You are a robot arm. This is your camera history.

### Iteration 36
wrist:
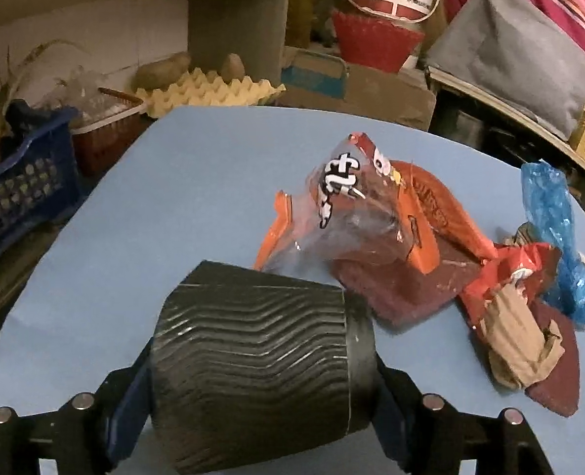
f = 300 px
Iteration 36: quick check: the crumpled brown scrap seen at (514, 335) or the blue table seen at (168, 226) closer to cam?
The crumpled brown scrap

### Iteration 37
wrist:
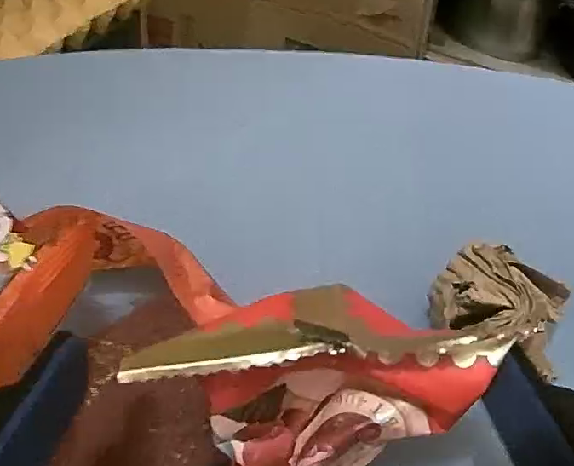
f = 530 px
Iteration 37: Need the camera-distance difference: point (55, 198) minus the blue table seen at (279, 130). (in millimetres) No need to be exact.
Approx. -46 mm
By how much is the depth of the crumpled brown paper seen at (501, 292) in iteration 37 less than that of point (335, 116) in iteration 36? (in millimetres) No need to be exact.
202 mm
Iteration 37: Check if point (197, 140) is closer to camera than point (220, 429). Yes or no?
No
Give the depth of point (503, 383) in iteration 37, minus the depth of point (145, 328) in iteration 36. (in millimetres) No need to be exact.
-36 mm
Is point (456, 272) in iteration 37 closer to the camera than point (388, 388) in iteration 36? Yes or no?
No
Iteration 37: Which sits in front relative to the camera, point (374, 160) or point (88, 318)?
Point (88, 318)
